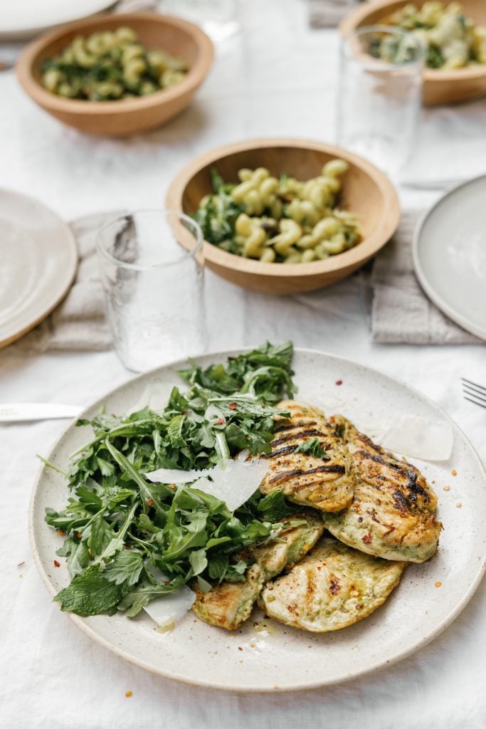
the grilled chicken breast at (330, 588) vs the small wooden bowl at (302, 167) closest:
grilled chicken breast
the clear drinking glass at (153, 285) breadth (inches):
2.7
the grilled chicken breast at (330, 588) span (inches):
3.3
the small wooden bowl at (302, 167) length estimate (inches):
6.8
